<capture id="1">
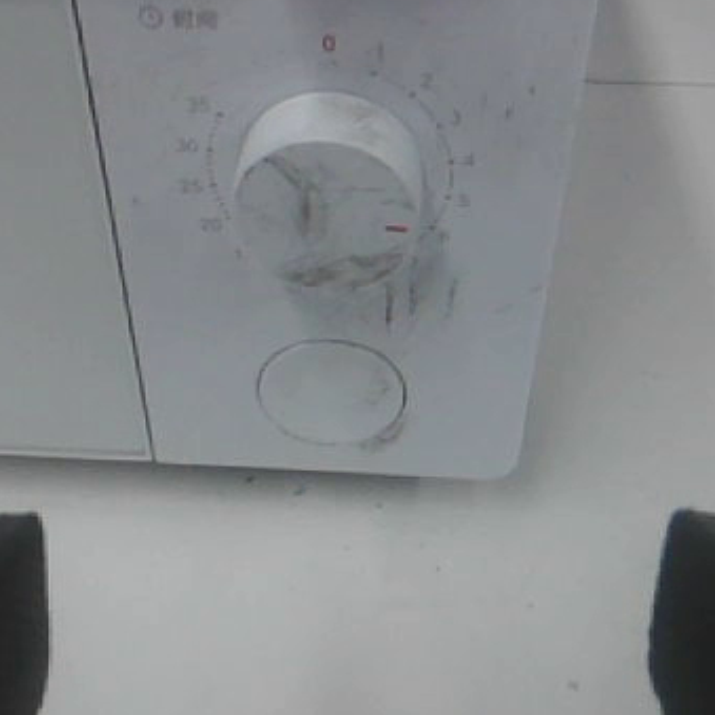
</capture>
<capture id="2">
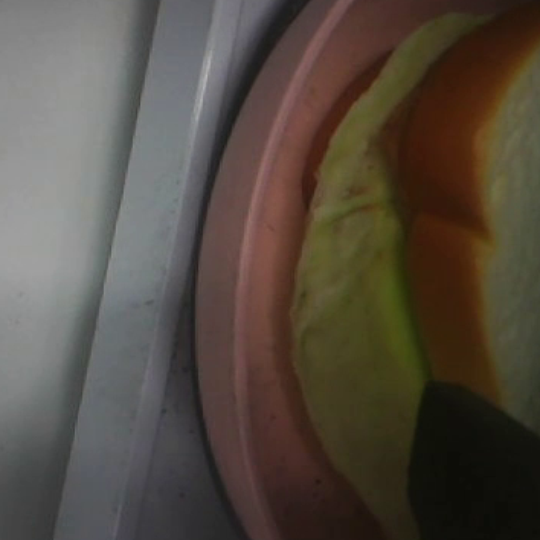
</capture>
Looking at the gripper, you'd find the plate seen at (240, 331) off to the right in this shot.
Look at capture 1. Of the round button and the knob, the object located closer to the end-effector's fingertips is the knob.
